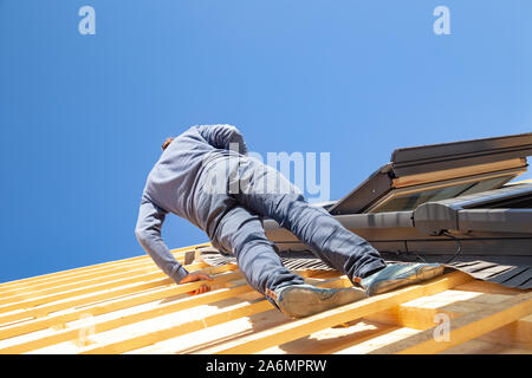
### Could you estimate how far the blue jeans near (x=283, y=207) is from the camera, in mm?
2488 millimetres.

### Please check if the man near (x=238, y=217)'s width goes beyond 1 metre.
No.

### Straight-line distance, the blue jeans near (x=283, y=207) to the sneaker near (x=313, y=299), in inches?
18.0 inches.

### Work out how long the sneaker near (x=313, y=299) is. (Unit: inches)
11.1 inches.

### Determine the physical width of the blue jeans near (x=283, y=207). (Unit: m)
0.375 metres.

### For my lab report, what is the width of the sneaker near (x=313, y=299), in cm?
8.8 centimetres.

